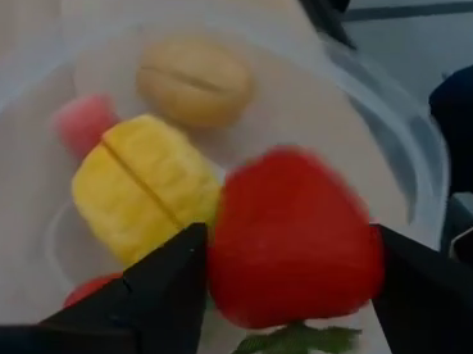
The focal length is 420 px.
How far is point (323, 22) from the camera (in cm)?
28.4
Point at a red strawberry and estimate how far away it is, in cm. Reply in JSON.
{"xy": [295, 253], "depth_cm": 7.9}
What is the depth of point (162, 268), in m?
0.077
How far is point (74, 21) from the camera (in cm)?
24.8
